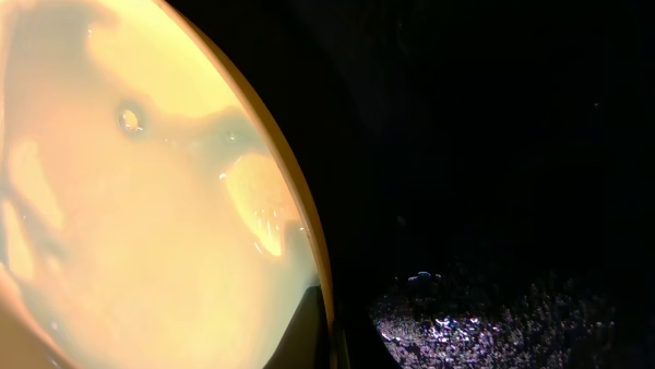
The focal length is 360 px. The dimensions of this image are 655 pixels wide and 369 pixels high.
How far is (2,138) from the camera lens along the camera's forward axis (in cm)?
12.4

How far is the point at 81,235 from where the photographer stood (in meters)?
0.126

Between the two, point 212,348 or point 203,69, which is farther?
point 212,348

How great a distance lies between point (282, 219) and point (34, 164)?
3.87 inches

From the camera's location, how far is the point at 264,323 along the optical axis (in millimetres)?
107

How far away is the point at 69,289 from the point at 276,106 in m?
0.121

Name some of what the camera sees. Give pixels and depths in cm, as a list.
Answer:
- black tray floor (499,153): 7.4 cm

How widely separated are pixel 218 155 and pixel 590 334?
98 millimetres

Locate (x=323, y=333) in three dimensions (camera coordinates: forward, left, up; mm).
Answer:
(69, 1, -29)

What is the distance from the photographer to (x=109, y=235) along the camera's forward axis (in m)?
0.120

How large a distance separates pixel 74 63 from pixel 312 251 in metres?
0.089

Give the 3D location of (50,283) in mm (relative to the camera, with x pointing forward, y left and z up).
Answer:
(141, 113, -40)

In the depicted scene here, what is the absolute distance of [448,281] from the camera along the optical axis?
0.088 metres

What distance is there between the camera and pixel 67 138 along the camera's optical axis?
0.370 feet

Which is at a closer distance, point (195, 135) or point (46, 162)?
point (195, 135)

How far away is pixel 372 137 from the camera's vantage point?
82 mm

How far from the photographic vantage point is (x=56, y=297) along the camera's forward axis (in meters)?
0.142

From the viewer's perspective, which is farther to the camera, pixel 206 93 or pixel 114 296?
pixel 114 296
